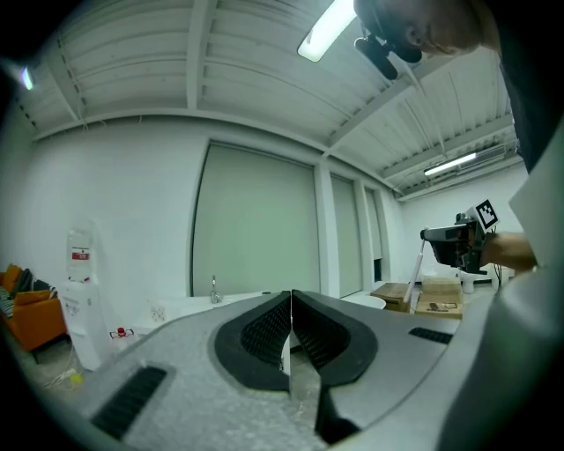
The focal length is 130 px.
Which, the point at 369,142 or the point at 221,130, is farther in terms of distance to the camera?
the point at 369,142

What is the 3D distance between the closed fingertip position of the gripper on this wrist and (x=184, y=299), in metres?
1.299

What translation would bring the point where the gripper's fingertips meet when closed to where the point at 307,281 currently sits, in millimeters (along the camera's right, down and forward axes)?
(305, 684, 1542)

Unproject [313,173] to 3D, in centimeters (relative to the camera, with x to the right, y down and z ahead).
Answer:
(46.9, -83.0, 203.2)

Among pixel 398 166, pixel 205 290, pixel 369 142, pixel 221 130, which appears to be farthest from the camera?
pixel 398 166

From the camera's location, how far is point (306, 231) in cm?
178.0

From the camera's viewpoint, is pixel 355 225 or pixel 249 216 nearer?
pixel 249 216

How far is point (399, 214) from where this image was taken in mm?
3136

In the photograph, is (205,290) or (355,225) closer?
(205,290)

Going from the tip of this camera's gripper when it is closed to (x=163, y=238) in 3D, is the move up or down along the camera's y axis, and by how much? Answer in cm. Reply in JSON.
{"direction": "down", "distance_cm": 5.9}

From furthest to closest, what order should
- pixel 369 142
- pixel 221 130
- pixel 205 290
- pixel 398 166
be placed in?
pixel 398 166 > pixel 369 142 > pixel 221 130 > pixel 205 290

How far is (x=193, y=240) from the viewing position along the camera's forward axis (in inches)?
46.16

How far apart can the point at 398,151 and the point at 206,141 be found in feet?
10.272

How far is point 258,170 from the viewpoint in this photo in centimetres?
162.9

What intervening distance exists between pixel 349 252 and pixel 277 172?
5.648 feet

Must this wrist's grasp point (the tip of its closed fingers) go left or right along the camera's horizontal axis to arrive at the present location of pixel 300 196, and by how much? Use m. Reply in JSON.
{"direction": "right", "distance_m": 0.217}

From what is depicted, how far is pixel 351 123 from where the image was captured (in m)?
1.408

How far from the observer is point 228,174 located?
1.446 metres

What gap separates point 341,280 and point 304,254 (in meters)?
0.829

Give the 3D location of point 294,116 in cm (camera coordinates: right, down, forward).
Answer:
(13.7, -140.6, 143.2)

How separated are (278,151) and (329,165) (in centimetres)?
89.4

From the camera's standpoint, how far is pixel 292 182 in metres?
1.826

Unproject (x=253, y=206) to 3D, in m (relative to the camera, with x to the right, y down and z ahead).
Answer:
(-0.358, -0.220, 1.515)

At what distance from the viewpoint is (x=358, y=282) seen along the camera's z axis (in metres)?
2.089

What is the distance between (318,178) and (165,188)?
1934 millimetres

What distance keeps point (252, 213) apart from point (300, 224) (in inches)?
25.30

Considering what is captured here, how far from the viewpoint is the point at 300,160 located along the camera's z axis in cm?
191.1
